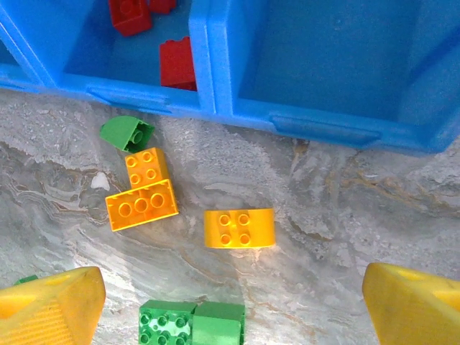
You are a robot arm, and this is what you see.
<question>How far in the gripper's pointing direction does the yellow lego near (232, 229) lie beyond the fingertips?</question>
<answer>Approximately 12.2 cm.</answer>
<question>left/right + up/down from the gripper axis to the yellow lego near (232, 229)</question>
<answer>0.1 cm right, 7.1 cm down.</answer>
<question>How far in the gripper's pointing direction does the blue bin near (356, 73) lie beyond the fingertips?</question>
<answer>Approximately 18.5 cm.</answer>
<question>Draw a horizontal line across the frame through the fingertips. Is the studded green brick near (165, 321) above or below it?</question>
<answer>Below.</answer>
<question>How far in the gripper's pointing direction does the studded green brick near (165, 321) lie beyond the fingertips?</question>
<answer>Approximately 9.2 cm.</answer>
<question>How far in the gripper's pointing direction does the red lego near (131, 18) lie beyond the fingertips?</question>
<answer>Approximately 23.0 cm.</answer>
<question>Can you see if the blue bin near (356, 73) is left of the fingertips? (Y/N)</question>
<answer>N.</answer>
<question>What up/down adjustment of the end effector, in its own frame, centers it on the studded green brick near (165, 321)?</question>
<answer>14.5 cm down.</answer>
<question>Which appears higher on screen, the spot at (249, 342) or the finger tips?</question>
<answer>The finger tips.</answer>
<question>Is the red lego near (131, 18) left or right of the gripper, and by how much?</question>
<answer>9.3 cm left.</answer>
